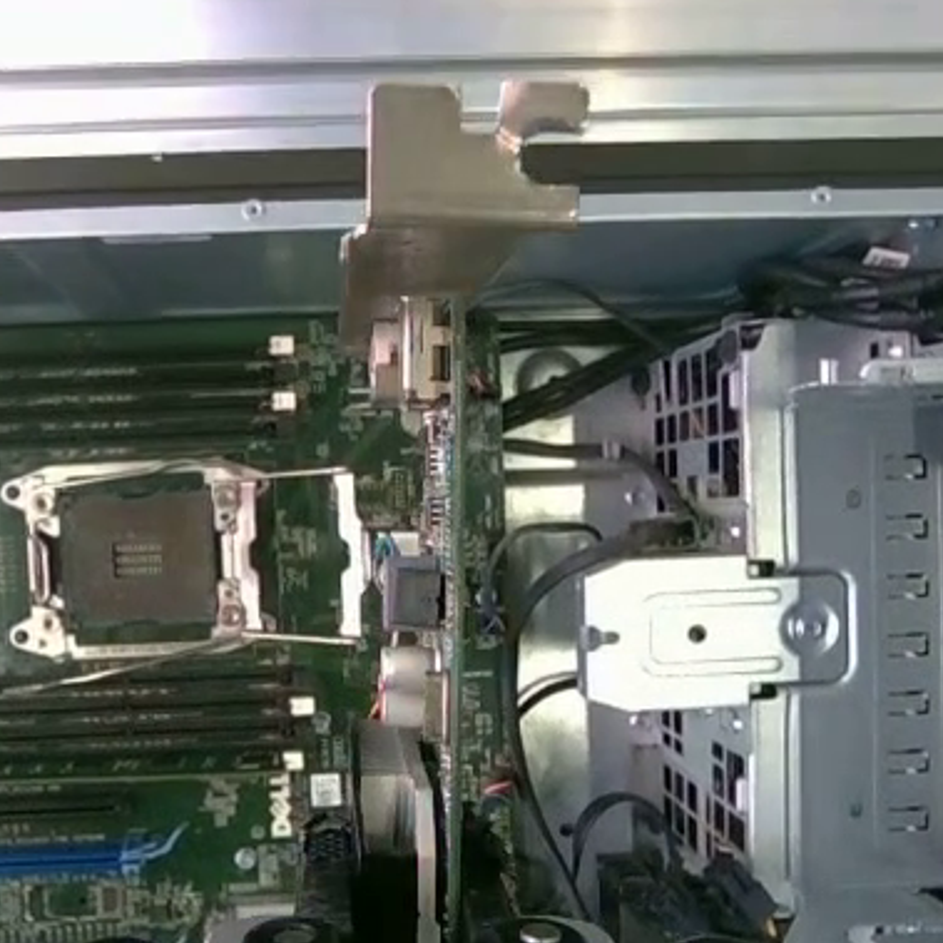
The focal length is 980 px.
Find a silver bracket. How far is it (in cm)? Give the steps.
Pixel: (690, 630)
Endpoints: (583, 633), (844, 633)
Apparent size = 844 - 583 = 261 px
True size: about 8.4 cm
Distance from the camera = focal length * true size / apparent size = 980 * 8.4 / 261 = 31.5 cm
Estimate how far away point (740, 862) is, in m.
0.322
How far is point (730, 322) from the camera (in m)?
0.328
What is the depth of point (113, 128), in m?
0.392
